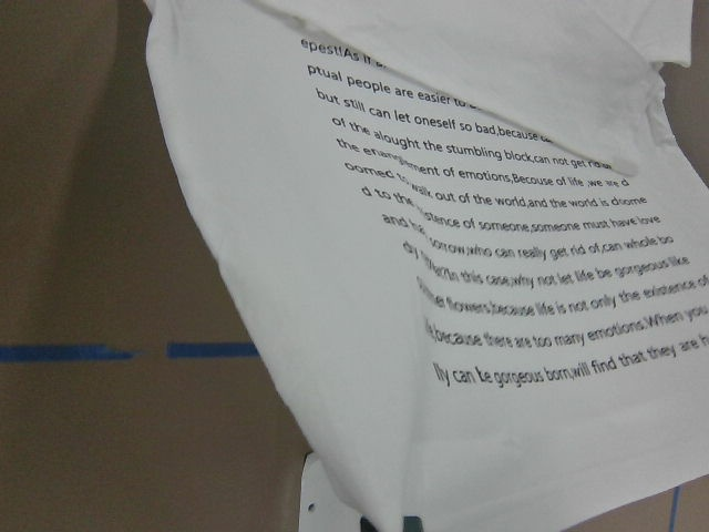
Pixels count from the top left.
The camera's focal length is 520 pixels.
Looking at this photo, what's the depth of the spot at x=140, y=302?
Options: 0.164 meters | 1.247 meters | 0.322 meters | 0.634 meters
0.322 meters

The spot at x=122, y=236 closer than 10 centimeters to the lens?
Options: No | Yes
No

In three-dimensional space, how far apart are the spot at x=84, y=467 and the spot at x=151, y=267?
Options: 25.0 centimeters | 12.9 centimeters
12.9 centimeters

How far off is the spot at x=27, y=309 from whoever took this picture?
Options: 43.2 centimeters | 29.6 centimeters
29.6 centimeters

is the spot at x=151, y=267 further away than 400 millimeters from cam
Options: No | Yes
No

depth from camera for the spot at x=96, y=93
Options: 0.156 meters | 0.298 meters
0.298 meters

